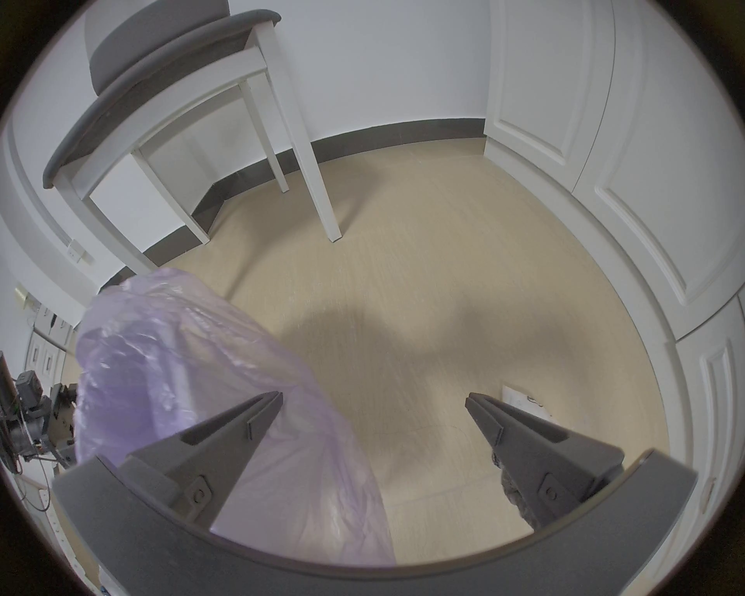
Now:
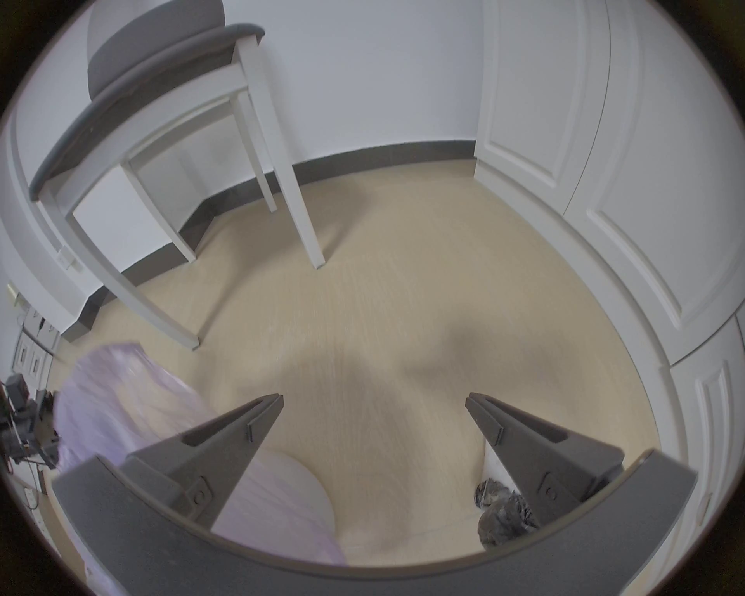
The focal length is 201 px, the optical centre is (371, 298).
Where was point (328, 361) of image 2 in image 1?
[349, 327]
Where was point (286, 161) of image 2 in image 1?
[305, 138]
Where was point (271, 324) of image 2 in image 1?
[291, 295]
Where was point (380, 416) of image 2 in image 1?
[400, 377]
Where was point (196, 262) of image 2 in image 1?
[209, 244]
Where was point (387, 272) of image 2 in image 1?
[402, 244]
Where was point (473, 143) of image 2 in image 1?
[482, 121]
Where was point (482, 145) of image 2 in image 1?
[492, 123]
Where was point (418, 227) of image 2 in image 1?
[430, 202]
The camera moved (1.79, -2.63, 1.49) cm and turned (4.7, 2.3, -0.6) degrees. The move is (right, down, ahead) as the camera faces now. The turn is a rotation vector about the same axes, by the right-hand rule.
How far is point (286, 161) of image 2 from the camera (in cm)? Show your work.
Match in image 1: (305, 138)
Lens distortion: too large to triangulate
Depth ≈ 25.1 cm
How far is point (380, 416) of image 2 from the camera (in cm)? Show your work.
Match in image 1: (400, 377)
Lens distortion: too large to triangulate
Depth ≈ 25.5 cm
